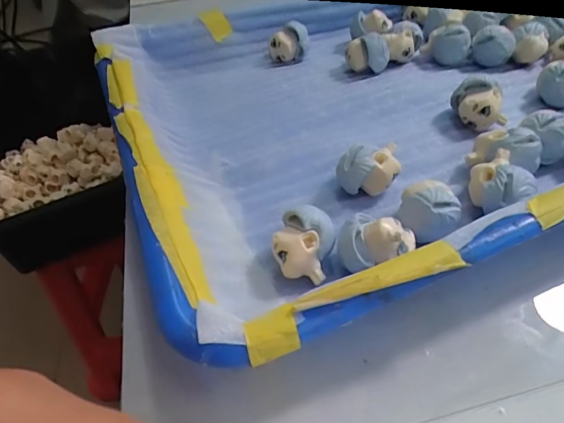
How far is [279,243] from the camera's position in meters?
0.159

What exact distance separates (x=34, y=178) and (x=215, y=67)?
322 mm

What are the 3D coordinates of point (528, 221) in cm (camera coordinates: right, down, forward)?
(8.7, 0.4, 14.9)

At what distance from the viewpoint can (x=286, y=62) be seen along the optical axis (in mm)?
291

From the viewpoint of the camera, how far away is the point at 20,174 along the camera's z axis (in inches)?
20.30

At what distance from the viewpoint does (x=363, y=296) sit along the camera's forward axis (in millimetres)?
130

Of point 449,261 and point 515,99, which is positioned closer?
point 449,261

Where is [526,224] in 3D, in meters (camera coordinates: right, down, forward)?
(0.086, 0.005, 0.149)

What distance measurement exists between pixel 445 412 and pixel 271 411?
55 mm

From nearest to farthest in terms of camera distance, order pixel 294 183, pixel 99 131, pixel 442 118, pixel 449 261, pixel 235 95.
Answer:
1. pixel 449 261
2. pixel 294 183
3. pixel 442 118
4. pixel 235 95
5. pixel 99 131

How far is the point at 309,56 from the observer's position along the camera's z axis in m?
0.294

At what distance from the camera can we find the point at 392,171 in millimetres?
188

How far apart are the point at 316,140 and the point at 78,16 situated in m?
0.756

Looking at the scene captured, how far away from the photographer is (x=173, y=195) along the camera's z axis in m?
0.173

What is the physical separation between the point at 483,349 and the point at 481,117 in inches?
4.79

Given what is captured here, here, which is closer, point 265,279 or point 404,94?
point 265,279

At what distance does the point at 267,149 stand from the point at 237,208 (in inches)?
1.63

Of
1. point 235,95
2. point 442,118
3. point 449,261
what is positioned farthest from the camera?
point 235,95

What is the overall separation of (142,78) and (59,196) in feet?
0.806

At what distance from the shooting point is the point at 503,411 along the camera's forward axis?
13.3 cm

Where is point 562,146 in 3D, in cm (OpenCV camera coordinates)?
(12.9, -3.0, 19.5)

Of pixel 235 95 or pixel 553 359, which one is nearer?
pixel 553 359

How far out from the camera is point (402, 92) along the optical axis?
245 mm
